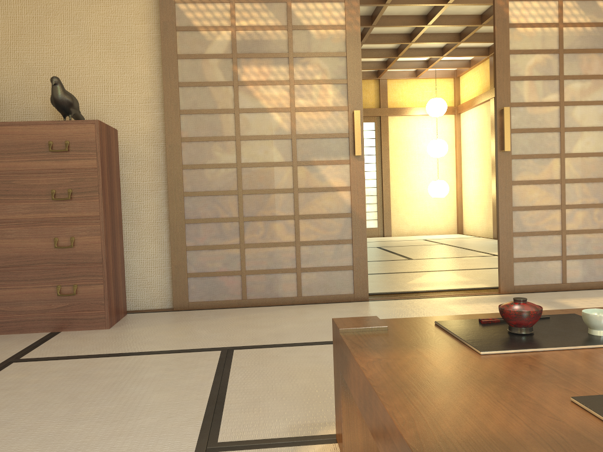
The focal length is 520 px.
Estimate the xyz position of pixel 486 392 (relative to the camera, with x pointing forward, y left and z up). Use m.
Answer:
(0.91, -0.32, -0.29)

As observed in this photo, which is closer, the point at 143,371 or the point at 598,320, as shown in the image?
the point at 598,320

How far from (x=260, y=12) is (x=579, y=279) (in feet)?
9.47

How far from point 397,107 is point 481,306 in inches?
271

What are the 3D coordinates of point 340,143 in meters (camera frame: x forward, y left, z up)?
(3.54, -0.27, 0.56)

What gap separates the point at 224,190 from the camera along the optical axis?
3.49m

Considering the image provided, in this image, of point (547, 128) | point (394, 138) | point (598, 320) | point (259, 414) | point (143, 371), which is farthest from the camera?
point (394, 138)

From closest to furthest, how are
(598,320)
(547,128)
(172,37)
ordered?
(598,320)
(172,37)
(547,128)

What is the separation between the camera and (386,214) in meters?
9.65

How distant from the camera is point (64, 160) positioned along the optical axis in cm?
293

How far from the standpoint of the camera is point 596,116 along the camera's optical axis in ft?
12.0

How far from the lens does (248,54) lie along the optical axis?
3457 mm

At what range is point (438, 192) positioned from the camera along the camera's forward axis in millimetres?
9051

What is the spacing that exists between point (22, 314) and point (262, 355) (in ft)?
4.98

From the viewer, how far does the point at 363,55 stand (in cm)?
809

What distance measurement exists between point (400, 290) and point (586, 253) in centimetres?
133

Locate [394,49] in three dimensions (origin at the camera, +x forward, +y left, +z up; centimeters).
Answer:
(812, -144, 274)

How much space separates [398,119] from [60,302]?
7769 millimetres

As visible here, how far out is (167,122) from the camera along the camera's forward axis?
3429mm

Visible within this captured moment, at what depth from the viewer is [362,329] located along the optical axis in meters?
1.36

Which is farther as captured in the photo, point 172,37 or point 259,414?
point 172,37

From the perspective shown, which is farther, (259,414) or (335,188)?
(335,188)

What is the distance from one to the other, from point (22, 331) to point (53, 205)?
0.73 meters
